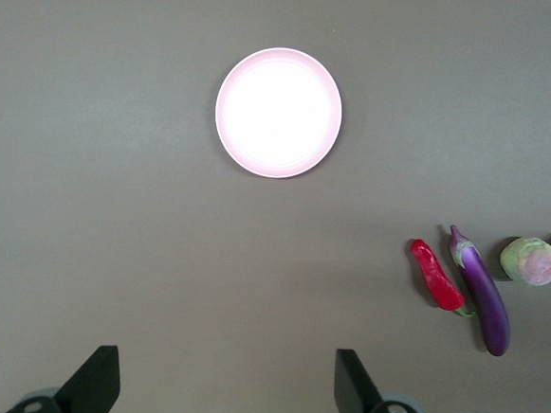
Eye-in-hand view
Tell me how wide the pink plate is. Report lengths in centimeters.
19.9 cm.
